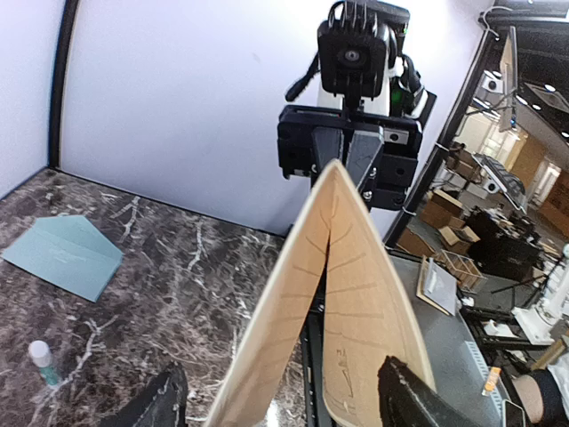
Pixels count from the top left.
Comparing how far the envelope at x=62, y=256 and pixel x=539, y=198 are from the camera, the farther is pixel x=539, y=198.
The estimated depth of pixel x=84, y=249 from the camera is 50 cm.
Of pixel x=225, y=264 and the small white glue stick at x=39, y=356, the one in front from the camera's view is the small white glue stick at x=39, y=356.
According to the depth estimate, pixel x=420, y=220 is 347 cm from the camera.
